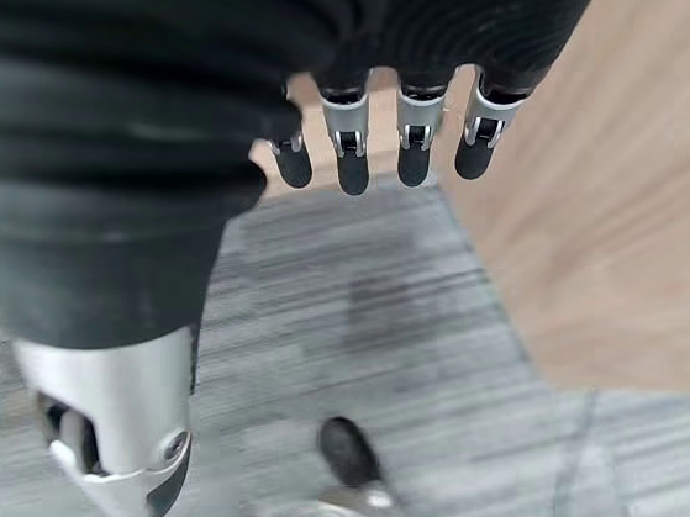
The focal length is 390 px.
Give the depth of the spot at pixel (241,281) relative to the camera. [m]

0.665 meters

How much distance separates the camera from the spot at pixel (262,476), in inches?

23.3 inches

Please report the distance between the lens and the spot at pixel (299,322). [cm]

64.3 centimeters

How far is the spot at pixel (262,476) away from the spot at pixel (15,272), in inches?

25.4 inches

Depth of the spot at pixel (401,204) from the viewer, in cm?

68.3 centimeters

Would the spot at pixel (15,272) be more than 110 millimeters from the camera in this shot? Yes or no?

no

